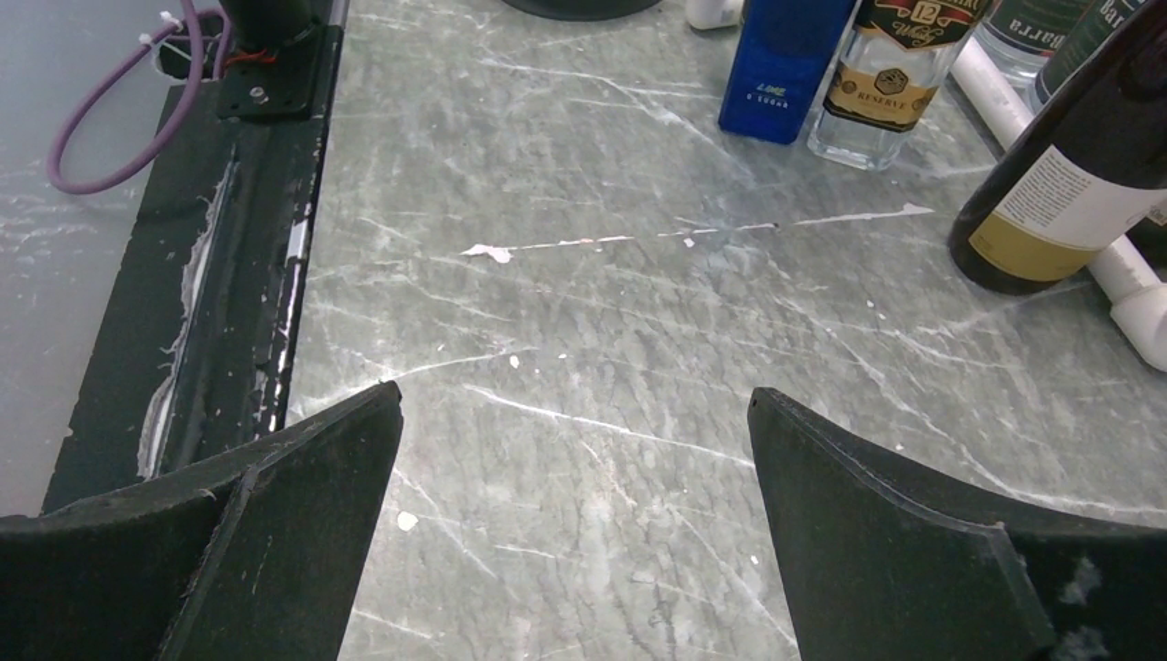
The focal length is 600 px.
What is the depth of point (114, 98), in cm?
47.1
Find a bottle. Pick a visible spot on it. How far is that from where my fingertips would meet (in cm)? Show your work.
Where the fingertips would meet: at (571, 403), depth ~ 14.9 cm
Bottle: at (906, 42), depth ~ 34.7 cm
Ahead = object depth - fingertip depth = 34.7 - 14.9 = 19.8 cm
Right of the fingertips ~ 18.9 cm
Down from the fingertips ~ -18.6 cm
Total distance = sqrt(ahead**2 + right**2 + down**2) = sqrt(19.8**2 + 18.9**2 + (-18.6)**2) = 33.1 cm
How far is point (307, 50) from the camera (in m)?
0.49
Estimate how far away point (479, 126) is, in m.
0.46
